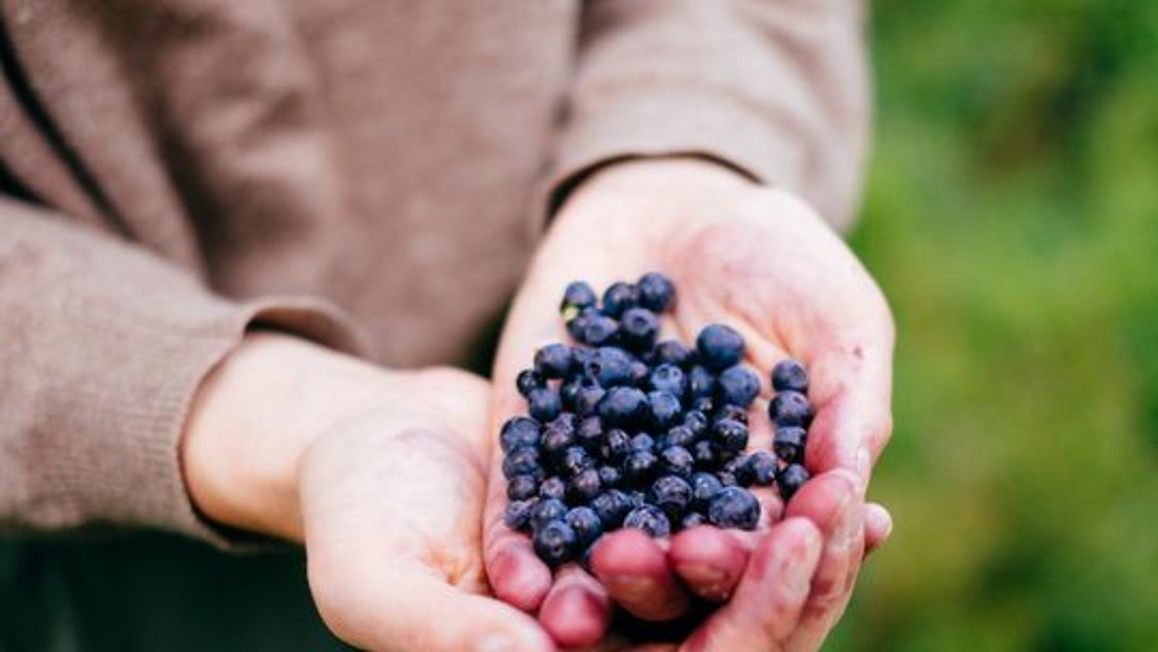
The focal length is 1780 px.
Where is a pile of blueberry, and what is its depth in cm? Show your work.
Position in the image: (644, 427)
Opposite edges: (505, 451), (807, 399)
Size in pixels = √((807 − 505)² + (451 − 399)²) = 306 px
True size ≈ 8.5 cm
Distance from the camera = focal length × true size / size in pixels = 1780 × 8.5 / 306 = 49.4 cm
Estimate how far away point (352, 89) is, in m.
0.577
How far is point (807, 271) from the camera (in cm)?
51.3
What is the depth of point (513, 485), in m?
0.471
